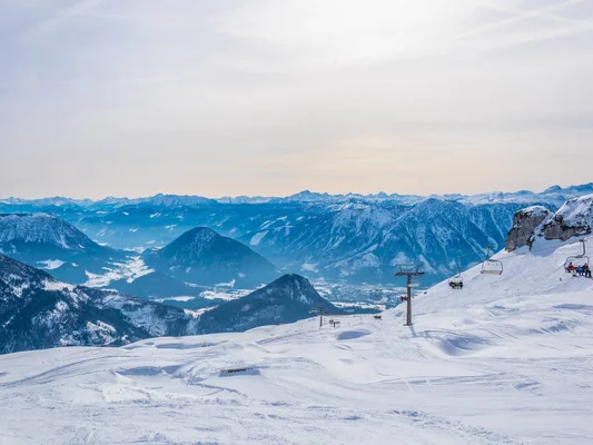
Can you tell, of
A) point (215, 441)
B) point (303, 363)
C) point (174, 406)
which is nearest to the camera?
point (215, 441)

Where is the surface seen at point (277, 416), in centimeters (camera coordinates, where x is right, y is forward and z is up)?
(-113, 3084, -1162)

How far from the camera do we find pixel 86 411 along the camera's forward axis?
112 ft

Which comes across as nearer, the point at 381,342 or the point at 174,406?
the point at 174,406

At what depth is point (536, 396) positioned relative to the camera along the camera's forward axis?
31.7 m

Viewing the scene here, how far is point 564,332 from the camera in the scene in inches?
2119

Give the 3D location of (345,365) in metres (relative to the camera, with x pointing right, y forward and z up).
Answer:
(4.40, 46.16, -12.84)

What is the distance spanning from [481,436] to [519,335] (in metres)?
31.7

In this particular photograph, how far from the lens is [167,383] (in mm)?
44943

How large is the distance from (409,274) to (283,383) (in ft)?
88.2

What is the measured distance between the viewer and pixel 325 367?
44810 millimetres

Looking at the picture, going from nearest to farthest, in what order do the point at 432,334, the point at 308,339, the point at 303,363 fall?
the point at 303,363 → the point at 432,334 → the point at 308,339

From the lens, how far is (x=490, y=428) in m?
26.5

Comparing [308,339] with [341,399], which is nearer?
[341,399]

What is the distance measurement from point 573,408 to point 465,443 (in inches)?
319

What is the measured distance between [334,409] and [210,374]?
16.6 m

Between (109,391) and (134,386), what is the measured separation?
250 centimetres

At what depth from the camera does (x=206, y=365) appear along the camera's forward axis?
157 feet

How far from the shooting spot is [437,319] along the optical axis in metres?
67.3

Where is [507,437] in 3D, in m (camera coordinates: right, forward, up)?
(10.36, 25.14, -10.56)

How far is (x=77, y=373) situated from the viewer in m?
50.9

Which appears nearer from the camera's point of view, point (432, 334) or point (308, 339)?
point (432, 334)

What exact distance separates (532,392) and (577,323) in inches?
1105
